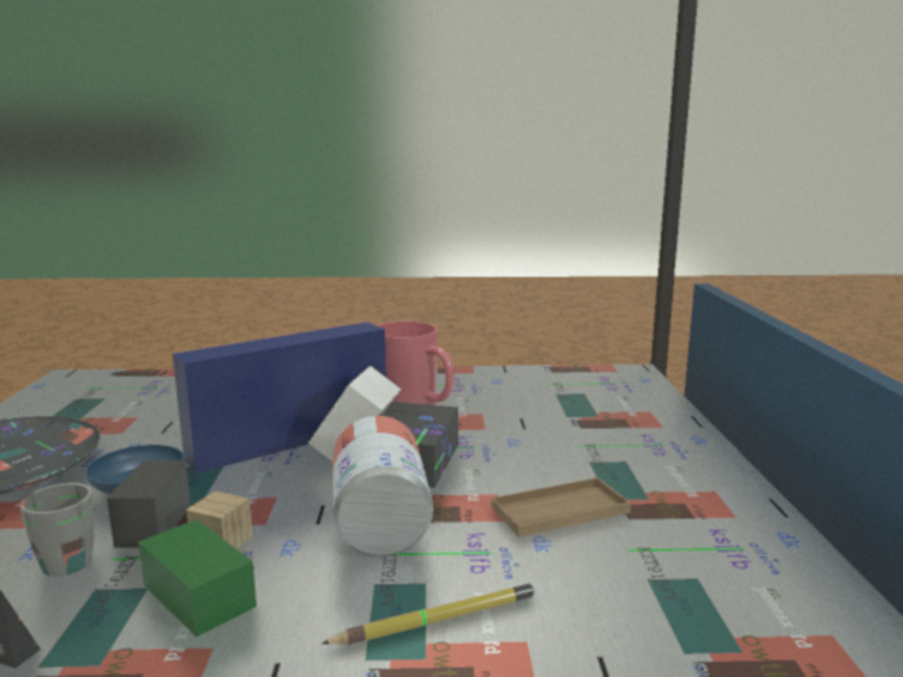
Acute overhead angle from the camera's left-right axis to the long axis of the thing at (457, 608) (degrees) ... 22
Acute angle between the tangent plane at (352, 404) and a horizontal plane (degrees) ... 90
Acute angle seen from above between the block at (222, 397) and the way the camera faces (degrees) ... 54
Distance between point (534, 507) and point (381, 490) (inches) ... 6.1
